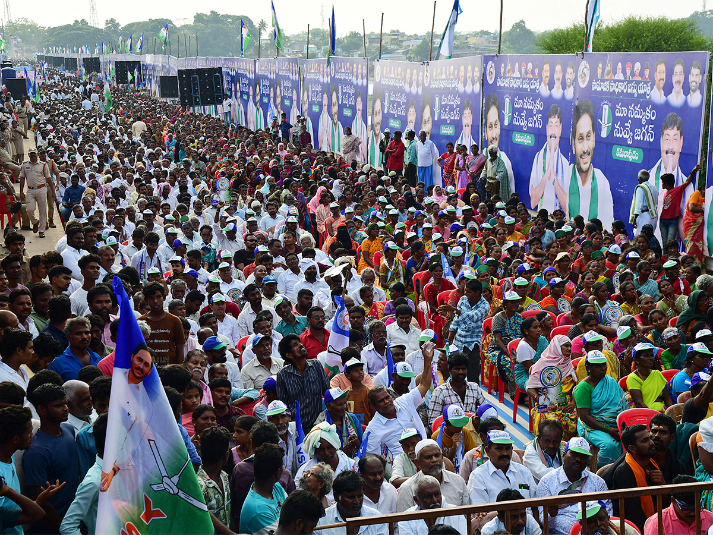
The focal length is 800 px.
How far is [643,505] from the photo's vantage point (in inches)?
204

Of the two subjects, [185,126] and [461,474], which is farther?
[185,126]

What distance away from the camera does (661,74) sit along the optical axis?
1216 cm

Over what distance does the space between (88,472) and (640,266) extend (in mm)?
6301

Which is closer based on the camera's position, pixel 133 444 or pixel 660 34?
pixel 133 444

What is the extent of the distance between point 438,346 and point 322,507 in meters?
5.28

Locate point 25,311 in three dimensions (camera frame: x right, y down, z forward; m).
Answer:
(-2.89, 0.38, 6.98)

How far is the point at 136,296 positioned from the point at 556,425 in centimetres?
459

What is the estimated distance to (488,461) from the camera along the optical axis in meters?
5.17

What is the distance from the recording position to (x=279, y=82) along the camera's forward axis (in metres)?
33.8

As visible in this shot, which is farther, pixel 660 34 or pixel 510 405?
pixel 660 34

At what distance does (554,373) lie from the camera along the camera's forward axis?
6762mm

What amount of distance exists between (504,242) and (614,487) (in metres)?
6.24

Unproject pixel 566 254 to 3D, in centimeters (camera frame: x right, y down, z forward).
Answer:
(241, -15, 916)

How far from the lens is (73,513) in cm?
421

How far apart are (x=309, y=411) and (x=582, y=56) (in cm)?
1039

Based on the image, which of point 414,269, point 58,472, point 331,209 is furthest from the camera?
point 331,209

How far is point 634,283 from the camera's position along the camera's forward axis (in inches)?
342

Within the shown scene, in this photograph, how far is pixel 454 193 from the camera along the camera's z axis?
47.8 feet

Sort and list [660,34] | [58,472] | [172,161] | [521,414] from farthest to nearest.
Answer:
[660,34]
[172,161]
[521,414]
[58,472]

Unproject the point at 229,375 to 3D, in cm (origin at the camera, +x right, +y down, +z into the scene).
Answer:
(-104, 89, 651)

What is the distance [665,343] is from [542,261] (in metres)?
2.70

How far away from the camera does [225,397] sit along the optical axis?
593 centimetres
